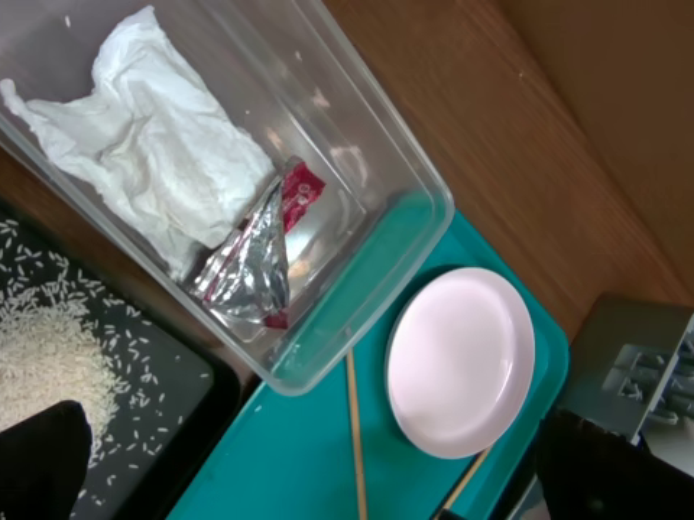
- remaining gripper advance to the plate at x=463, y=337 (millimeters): 323
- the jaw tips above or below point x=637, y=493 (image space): above
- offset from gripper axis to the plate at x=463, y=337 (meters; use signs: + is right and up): +0.15, -0.21
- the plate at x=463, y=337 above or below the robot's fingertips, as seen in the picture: above
